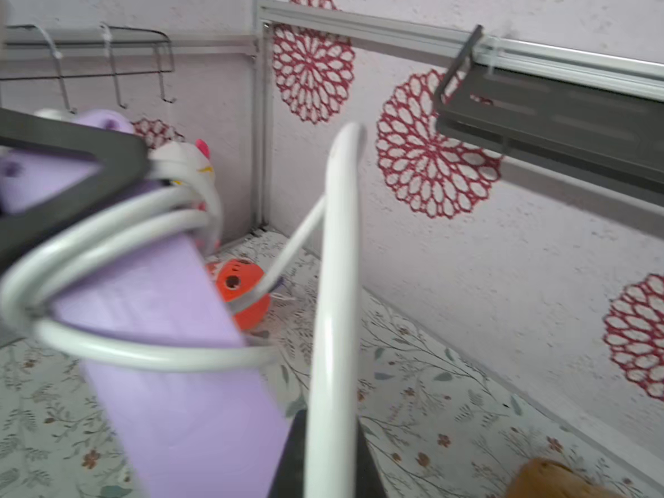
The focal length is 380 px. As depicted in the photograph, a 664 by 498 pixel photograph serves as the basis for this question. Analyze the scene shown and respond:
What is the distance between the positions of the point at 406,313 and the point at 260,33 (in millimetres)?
564

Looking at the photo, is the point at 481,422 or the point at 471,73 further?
the point at 481,422

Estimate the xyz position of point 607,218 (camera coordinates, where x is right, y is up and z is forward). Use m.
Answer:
(0.332, 0.036, 0.457)

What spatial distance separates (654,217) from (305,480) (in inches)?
20.34

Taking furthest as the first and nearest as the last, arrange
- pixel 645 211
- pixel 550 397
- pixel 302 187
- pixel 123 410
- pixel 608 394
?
pixel 302 187
pixel 550 397
pixel 608 394
pixel 645 211
pixel 123 410

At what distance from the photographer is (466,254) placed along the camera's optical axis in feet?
1.949

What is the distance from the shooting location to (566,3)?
0.407m

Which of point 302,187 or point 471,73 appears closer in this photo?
point 471,73

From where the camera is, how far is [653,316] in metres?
0.463

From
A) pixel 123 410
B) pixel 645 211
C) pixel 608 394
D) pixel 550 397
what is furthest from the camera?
pixel 550 397

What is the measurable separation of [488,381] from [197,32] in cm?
69.9

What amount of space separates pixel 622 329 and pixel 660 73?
0.288 m

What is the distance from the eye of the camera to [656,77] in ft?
1.193

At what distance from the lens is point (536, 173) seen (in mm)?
489

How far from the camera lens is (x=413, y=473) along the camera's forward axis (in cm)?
46.7

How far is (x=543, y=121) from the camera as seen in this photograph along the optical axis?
1.292 ft

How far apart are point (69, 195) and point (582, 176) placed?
1.394ft

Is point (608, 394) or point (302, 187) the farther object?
point (302, 187)

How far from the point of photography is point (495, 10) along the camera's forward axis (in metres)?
0.449

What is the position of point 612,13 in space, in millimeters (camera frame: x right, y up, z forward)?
(298, 233, 387)

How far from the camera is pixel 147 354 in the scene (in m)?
0.122

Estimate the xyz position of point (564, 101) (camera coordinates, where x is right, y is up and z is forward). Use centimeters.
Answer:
(25.2, 15.0, 40.2)

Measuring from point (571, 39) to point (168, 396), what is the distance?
0.508m
